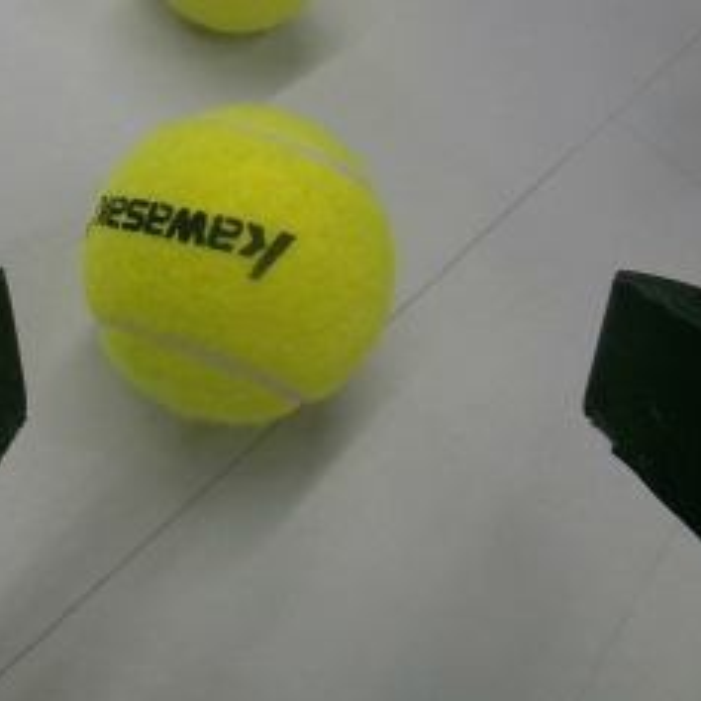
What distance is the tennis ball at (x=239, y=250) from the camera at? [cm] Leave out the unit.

10.9

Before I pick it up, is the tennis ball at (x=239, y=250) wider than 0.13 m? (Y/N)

N.

